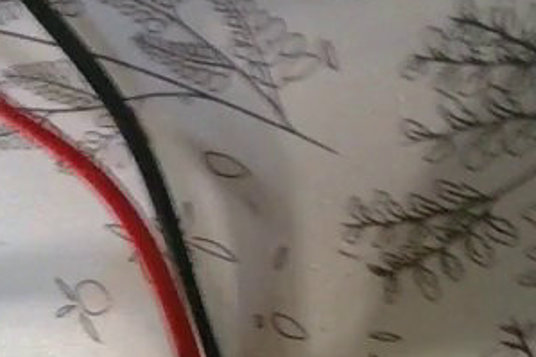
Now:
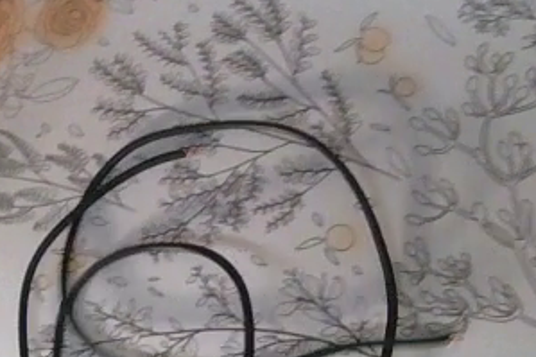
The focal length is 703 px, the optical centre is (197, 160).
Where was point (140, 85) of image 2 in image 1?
out of view
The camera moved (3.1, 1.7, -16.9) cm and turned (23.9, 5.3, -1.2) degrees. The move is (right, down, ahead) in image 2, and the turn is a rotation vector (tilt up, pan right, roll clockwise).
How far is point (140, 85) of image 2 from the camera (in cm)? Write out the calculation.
Same point in image 1: out of view, so can't triangulate
Estimated depth ≈ 26.4 cm
